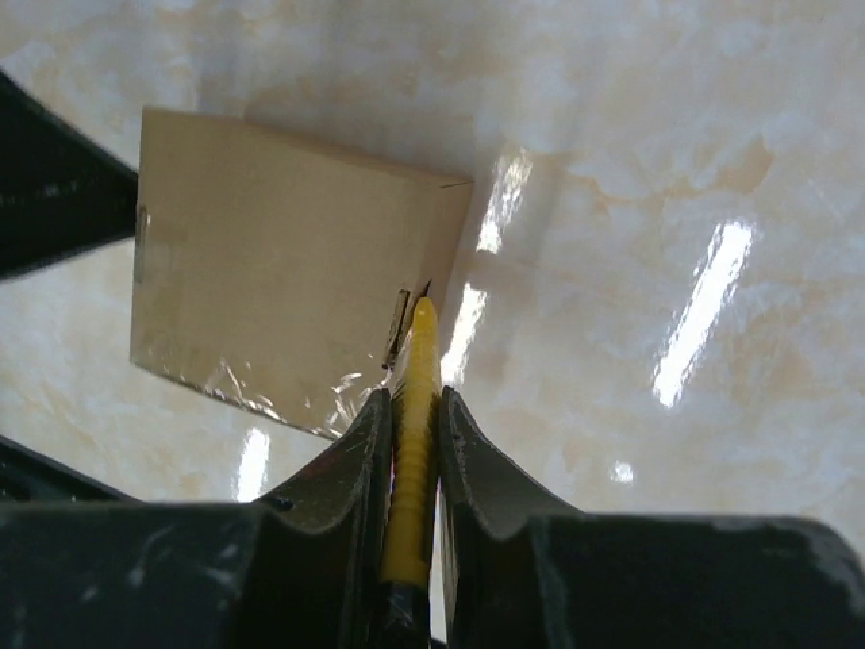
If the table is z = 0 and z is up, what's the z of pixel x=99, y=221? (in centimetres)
6.7
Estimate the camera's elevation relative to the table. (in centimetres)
22.5
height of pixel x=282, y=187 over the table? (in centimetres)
6.1
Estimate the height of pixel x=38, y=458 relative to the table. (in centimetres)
0.0
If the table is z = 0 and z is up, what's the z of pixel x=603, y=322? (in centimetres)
0.0
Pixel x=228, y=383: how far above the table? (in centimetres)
6.1
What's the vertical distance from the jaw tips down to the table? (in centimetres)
9.4
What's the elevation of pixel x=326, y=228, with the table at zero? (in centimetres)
6.1
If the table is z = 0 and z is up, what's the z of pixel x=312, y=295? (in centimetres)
6.1
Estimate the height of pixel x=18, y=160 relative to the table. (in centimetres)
9.0
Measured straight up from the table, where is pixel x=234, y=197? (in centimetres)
6.1
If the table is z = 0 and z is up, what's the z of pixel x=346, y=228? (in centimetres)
6.1
